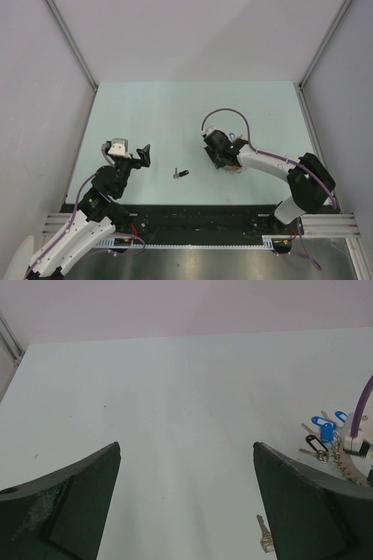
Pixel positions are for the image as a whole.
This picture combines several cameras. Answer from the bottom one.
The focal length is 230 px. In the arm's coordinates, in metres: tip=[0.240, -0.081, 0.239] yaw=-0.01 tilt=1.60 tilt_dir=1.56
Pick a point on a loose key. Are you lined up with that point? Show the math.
Loose key: pixel (265, 540)
Where the gripper would land if it went straight down: (181, 541)
Gap right in the picture ≈ 0.122 m
Gap up in the picture ≈ 0.000 m
Picture right, in the arm's axes = (cos(yaw), sin(yaw)) = (cos(-0.01), sin(-0.01)) = (1.000, -0.010)
Picture up, in the arm's axes = (-sin(yaw), cos(yaw)) = (0.010, 1.000)
Move = gap right × picture right + gap up × picture up = 0.122 × (1.000, -0.010) + 0.000 × (0.010, 1.000) = (0.122, -0.001) m
Target = tip + move = (0.240, -0.081) + (0.122, -0.001) = (0.362, -0.082) m
Distance to move = √(0.122² + (-0.001)²) = 0.122 m
Lined up (within 0.02 m)? 0.122 ≥ 0.02, so no
